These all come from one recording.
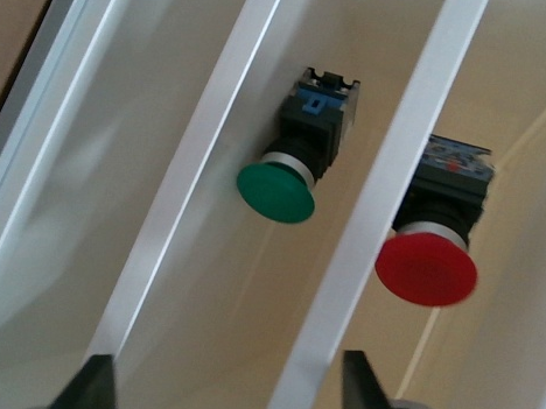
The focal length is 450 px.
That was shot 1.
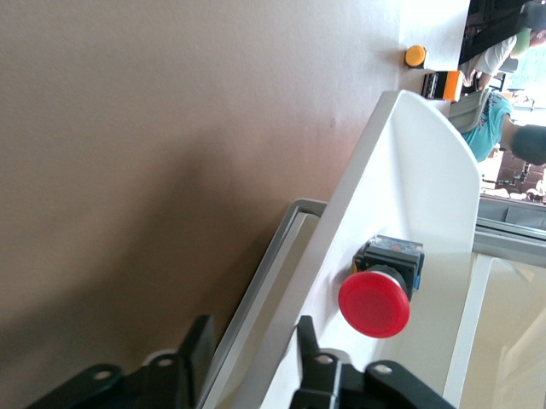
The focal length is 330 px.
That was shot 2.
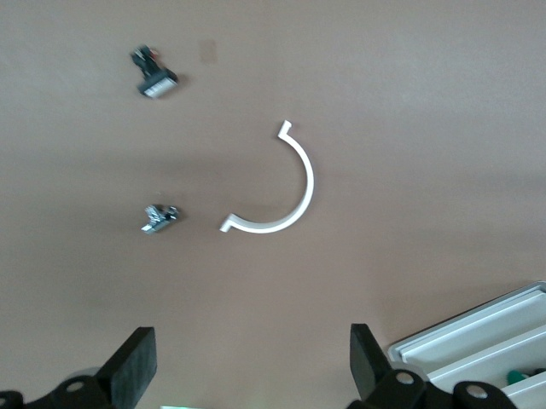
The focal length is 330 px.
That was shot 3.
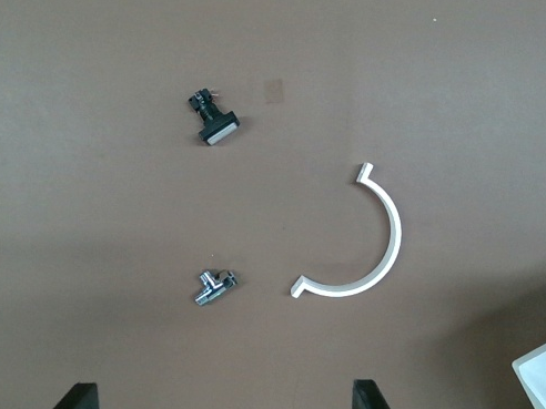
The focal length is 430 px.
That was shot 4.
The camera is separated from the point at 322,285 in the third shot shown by 21.9 in.
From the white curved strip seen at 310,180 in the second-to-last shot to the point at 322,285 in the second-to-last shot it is 7.2 in.
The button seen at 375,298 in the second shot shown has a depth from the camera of 7.5 in.
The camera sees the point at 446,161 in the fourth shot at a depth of 22.0 in.
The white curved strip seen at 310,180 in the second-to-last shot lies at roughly 19.3 in from the camera.
